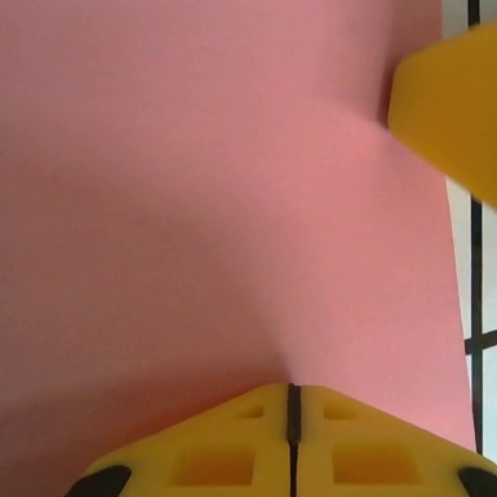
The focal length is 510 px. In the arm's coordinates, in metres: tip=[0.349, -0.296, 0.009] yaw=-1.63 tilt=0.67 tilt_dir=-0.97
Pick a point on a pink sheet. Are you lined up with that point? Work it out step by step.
Pink sheet: pixel (176, 216)
Where the gripper would land if lowered vertically: (286, 405)
Gap right in the picture ≈ -0.021 m
Gap up in the picture ≈ 0.036 m
Picture right, in the arm's axes = (cos(yaw), sin(yaw)) = (cos(-1.63), sin(-1.63)) = (-0.059, -0.998)
Picture up, in the arm's axes = (-sin(yaw), cos(yaw)) = (0.998, -0.059)
Move = gap right × picture right + gap up × picture up = -0.021 × (-0.059, -0.998) + 0.036 × (0.998, -0.059) = (0.037, 0.019) m
Target = tip + move = (0.349, -0.296) + (0.037, 0.019) = (0.386, -0.277) m
Distance to move = √(0.037² + 0.019²) = 0.042 m
Lined up (within 0.02 m)? 0.042 ≥ 0.02, so no
